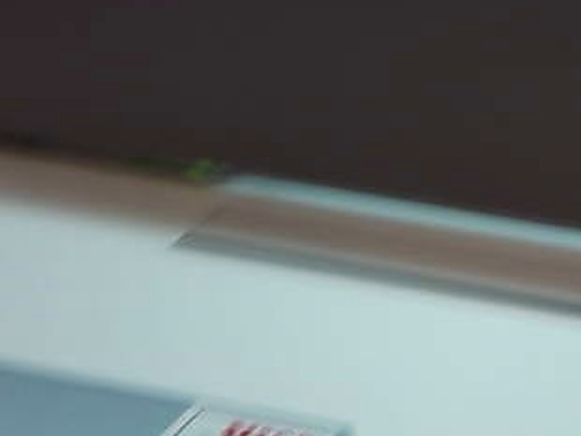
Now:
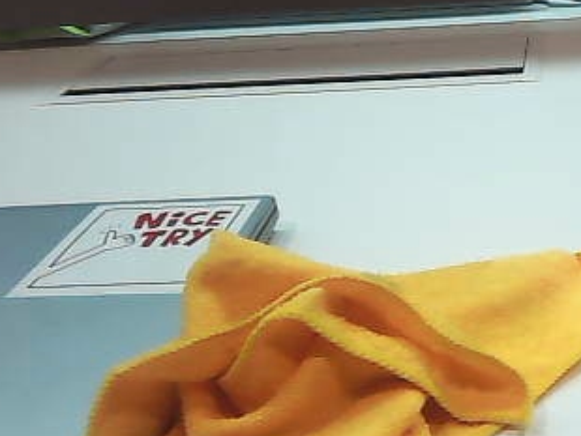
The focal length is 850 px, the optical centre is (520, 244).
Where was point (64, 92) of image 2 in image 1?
[177, 240]
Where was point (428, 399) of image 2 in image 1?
out of view
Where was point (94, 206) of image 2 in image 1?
[188, 406]
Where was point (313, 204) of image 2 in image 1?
[380, 435]
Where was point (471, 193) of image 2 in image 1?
out of view
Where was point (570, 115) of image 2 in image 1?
out of view
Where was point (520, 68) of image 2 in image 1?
out of view
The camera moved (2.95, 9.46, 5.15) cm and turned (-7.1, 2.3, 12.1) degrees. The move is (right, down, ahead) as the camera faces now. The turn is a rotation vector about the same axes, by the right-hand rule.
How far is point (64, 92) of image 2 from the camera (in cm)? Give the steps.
Same point in image 1: (177, 240)
Lens distortion: small
With the camera's turn undone = (177, 240) rotated by (7.1, -2.3, -12.1) degrees = (132, 211)
Parallax in y = 211 − 92 = 119 px
Pixels from centre = 211 − 244 = -33 px
Depth = (focal length × move down − pixels from centre × move ahead) / parallax = (850 × 9.46 − (-33) × 5.15) / 119 = (8041 − (-169.95)) / 119 = 8210.95 / 119 = 69.0 cm
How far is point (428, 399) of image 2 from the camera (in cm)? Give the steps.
Same point in image 1: out of view, so can't triangulate
Depth by eye ≈ 32.5 cm
